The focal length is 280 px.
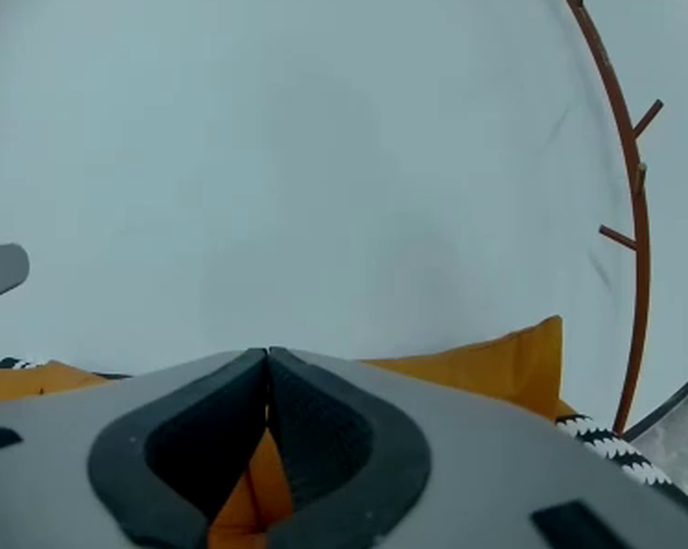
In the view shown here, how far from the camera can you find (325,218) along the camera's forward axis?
531 mm

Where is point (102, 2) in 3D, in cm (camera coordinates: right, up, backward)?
(-63.6, 74.6, -33.9)

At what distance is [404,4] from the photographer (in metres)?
0.442

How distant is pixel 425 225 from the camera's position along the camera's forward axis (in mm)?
550

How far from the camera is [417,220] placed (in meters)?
0.547

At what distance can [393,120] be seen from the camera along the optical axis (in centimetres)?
50.1

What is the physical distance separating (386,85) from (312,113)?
162 millimetres

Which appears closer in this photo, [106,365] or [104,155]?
[104,155]

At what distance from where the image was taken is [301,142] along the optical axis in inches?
19.48

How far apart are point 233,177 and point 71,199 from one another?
449 mm

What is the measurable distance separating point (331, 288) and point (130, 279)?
45.1 cm

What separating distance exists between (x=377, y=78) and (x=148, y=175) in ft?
1.755

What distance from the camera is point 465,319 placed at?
0.604m

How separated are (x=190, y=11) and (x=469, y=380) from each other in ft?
2.997

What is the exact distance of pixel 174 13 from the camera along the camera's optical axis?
0.391 meters

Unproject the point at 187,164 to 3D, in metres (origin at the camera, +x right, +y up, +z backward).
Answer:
(-0.319, 0.221, -0.479)

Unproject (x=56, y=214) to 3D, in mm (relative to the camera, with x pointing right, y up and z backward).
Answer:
(-721, 116, -456)

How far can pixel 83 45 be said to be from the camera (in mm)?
365

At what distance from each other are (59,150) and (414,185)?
87.3 cm
